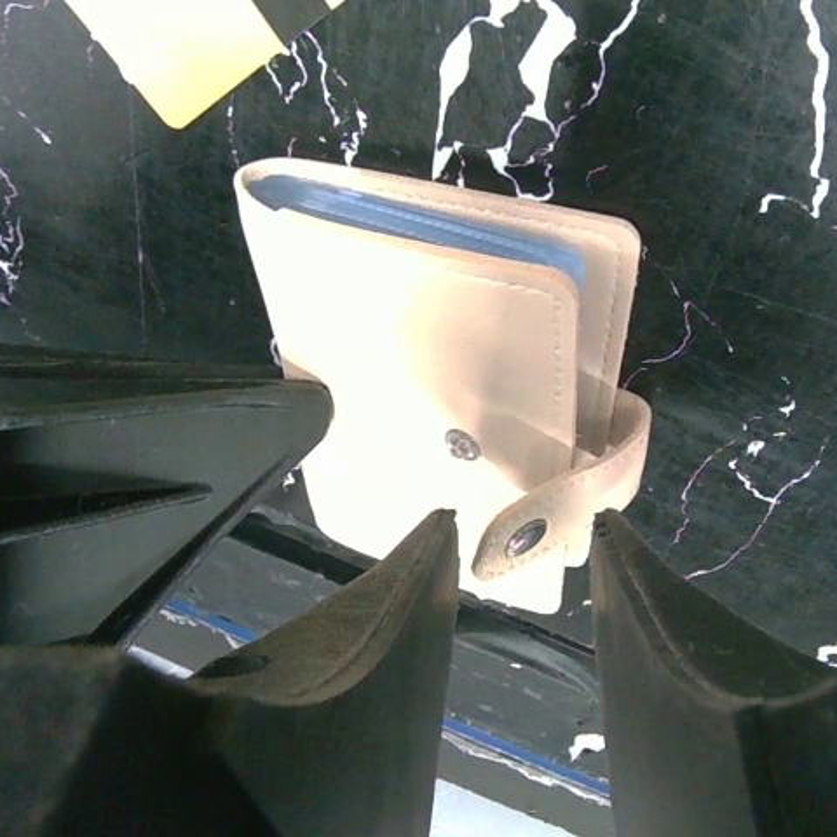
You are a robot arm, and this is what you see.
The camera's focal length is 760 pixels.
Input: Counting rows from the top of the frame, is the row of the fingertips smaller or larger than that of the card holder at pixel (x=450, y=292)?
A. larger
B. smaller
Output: A
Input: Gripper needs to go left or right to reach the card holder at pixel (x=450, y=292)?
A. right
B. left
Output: B
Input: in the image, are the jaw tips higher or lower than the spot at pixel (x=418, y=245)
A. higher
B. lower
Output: B
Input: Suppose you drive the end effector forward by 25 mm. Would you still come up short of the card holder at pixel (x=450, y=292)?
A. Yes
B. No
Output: A
